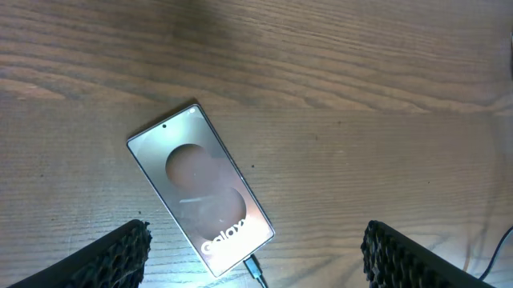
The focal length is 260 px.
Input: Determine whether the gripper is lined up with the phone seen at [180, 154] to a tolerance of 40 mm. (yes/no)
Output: No.
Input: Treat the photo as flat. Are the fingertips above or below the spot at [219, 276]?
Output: Above.
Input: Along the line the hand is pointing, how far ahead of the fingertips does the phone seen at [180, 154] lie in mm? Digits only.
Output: 155
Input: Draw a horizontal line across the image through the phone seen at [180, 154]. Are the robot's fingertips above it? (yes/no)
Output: No.
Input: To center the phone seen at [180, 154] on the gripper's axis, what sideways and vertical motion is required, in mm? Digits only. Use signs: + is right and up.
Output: -76, -50
